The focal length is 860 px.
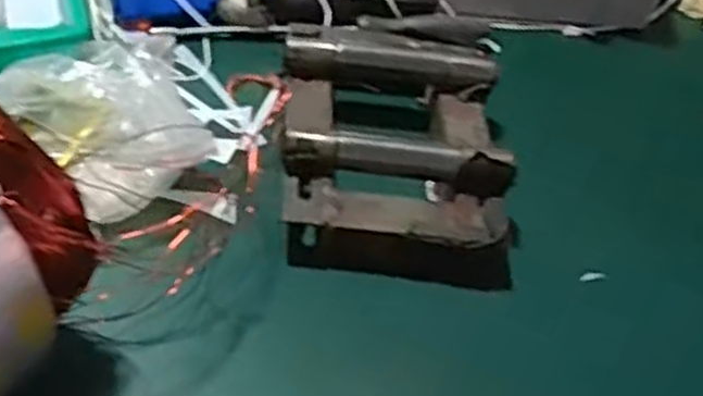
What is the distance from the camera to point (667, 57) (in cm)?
74.9

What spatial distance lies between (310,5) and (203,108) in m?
0.139

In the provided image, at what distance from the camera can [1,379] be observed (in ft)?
1.137

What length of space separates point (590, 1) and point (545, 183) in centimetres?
17.6

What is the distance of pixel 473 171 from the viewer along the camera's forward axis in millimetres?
531

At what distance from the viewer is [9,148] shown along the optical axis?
37.2 cm

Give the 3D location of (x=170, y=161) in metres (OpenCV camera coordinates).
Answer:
(-0.108, -0.021, 0.498)

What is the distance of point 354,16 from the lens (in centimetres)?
68.7

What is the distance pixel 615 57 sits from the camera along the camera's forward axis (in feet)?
2.420

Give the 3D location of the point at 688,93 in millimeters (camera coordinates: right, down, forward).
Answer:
(250, -80, 721)

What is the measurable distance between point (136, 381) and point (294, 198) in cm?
14.3

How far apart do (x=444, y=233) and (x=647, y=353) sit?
0.152 m

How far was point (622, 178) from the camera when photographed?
644 mm

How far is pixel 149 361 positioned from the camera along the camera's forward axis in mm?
446

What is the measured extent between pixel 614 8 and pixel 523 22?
0.068 metres

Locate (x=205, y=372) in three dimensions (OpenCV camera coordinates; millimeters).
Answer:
(-78, 93, 451)

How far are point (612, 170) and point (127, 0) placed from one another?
37.1 centimetres

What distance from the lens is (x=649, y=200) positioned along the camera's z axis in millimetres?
630
